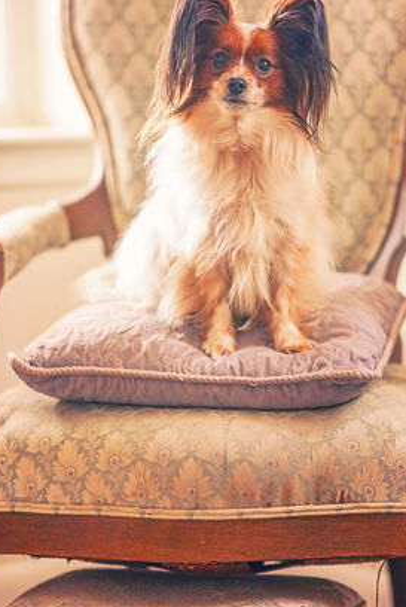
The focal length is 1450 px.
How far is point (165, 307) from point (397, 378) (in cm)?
41

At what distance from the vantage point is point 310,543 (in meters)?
2.18

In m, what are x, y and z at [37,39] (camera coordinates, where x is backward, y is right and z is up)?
(-3.40, -0.39, 0.62)

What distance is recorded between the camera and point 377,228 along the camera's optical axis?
2.76 m

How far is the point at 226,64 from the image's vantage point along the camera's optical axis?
2.26 m

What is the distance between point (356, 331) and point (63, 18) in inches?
39.1

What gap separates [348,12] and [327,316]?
0.71m

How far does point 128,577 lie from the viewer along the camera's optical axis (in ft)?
7.80

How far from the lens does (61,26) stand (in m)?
2.90

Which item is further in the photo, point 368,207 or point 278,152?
point 368,207

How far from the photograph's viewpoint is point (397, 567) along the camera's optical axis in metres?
2.80

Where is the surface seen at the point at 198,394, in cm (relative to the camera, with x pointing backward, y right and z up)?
(-223, -1, -14)

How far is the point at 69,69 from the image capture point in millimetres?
2922

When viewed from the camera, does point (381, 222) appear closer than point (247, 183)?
No

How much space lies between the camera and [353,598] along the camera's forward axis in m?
2.38

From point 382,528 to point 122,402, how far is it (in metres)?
0.44

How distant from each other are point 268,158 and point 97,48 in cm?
69

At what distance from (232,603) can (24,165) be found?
1.27m

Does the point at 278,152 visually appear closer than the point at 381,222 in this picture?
Yes

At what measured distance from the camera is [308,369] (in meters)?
2.20

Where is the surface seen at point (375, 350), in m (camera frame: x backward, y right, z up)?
(-2.28, 0.27, -0.07)
